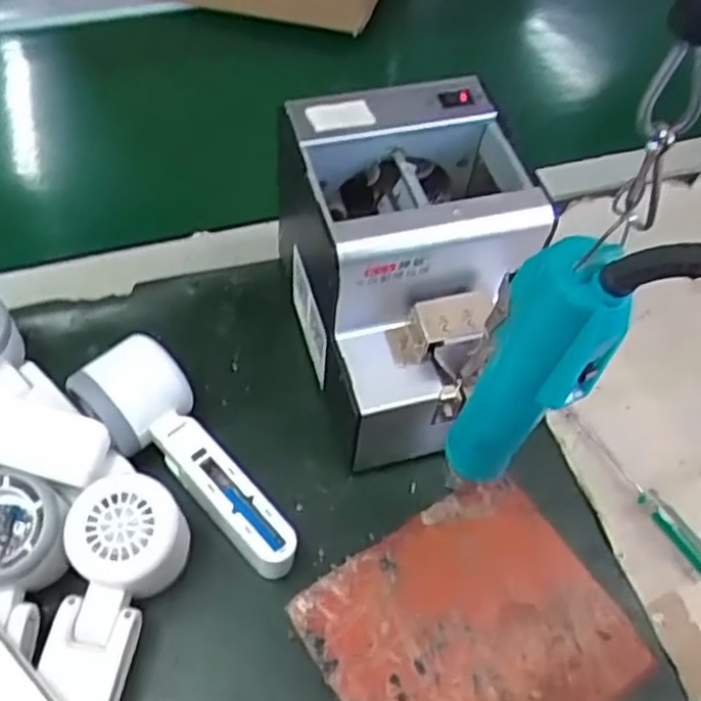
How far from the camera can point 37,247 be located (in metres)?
1.139

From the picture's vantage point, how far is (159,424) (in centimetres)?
43.8

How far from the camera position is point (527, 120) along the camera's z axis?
1.188 m

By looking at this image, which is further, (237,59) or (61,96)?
(61,96)

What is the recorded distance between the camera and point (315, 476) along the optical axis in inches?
18.50

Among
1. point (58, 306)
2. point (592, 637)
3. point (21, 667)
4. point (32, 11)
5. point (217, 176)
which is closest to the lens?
point (21, 667)

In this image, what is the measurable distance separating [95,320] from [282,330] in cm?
12.6

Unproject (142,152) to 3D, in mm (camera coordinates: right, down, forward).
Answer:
(-268, -255, 966)

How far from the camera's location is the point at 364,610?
387mm

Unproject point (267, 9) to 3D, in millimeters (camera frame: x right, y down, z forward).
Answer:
(-120, -493, 1085)

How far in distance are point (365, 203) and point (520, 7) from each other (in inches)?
24.61

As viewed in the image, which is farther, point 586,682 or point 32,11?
point 32,11

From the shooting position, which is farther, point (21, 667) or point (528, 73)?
point (528, 73)

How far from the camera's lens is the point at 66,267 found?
539mm

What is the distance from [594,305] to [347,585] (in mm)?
209

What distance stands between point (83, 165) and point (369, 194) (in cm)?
65.3

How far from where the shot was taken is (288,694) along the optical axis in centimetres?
40.8

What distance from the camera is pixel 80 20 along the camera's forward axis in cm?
74.3

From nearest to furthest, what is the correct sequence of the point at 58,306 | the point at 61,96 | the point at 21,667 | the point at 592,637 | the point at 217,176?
the point at 21,667 < the point at 592,637 < the point at 58,306 < the point at 61,96 < the point at 217,176

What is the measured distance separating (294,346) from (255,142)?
0.506 m

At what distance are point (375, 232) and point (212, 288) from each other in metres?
0.181

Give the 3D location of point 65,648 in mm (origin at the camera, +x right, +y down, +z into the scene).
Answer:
(-142, 149, 375)

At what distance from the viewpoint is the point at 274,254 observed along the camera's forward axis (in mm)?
554
